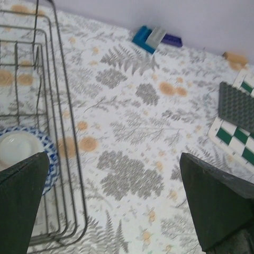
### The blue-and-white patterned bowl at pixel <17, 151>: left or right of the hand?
left

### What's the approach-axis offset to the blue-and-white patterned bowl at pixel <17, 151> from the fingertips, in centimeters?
8.6 cm

